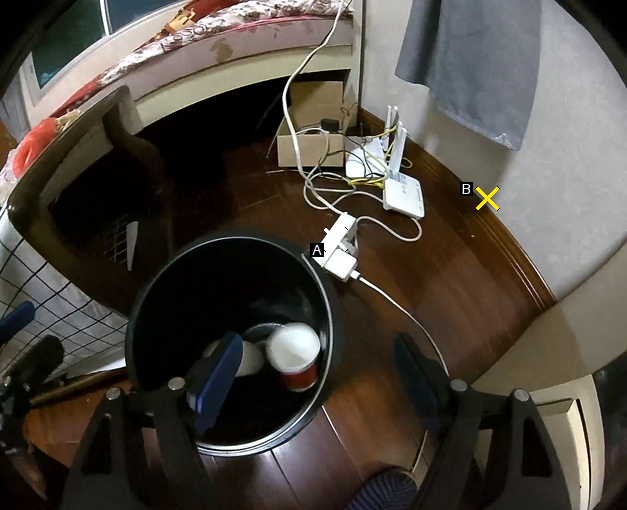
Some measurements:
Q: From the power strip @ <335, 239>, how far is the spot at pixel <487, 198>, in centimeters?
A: 42.8 centimeters.
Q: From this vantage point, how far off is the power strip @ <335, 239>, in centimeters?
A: 47.7 centimeters.
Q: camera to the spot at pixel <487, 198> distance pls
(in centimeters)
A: 49.2 centimeters.
